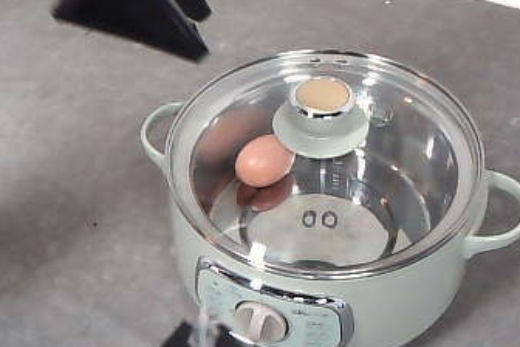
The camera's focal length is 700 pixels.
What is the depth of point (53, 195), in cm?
70.7
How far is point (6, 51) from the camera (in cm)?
87.1
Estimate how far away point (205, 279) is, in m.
0.514
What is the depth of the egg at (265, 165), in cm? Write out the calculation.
Real size ≈ 4.4 cm
Edges: (243, 146), (280, 179)
Size in pixels = √((280 - 243)² + (179 - 146)²) = 50 px
Depth = focal length · real size / size in pixels = 700 · 4.4 / 50 = 61.6 cm
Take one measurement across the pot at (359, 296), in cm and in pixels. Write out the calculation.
Real size ≈ 25.9 cm
Edges: (262, 59), (409, 340)
Size in pixels = √((409 - 262)² + (340 - 59)²) = 317 px
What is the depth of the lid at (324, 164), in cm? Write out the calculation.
Real size ≈ 23.3 cm
Edges: (169, 164), (482, 164)
Size in pixels = 482 - 169 = 313 px
Depth = focal length · real size / size in pixels = 700 · 23.3 / 313 = 52.1 cm
